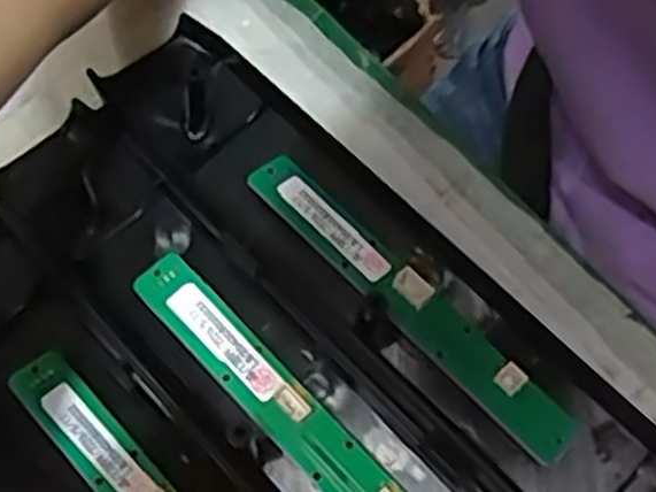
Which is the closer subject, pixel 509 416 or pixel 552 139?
pixel 509 416

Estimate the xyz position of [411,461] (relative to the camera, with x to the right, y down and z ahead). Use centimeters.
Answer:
(2.7, 6.9, 28.6)

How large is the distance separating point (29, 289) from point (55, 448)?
0.057 metres

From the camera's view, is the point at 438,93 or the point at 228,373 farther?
the point at 438,93

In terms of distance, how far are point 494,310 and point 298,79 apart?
0.117 m

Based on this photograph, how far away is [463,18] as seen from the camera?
1.226 metres

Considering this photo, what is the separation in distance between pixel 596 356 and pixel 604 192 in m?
0.158

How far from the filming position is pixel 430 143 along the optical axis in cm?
32.9

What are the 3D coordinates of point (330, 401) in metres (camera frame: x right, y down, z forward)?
(0.001, 0.052, 0.295)

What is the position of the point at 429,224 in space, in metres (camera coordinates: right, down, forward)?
(0.035, -0.007, 0.311)

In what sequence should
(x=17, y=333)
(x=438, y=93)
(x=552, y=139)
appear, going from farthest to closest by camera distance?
(x=438, y=93)
(x=552, y=139)
(x=17, y=333)

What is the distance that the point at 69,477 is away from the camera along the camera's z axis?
305 millimetres

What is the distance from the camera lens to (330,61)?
1.129 ft

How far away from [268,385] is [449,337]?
0.062 m

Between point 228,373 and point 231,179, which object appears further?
point 231,179

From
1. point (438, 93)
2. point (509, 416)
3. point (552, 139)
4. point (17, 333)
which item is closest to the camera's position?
point (509, 416)

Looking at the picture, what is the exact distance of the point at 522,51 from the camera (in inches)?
21.16

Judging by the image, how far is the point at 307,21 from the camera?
13.88 inches

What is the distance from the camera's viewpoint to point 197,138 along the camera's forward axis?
33.3 centimetres

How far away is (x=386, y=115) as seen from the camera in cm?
33.2

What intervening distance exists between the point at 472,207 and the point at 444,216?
0.037 feet

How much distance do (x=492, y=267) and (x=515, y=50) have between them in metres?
0.268

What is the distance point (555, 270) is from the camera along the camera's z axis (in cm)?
30.9
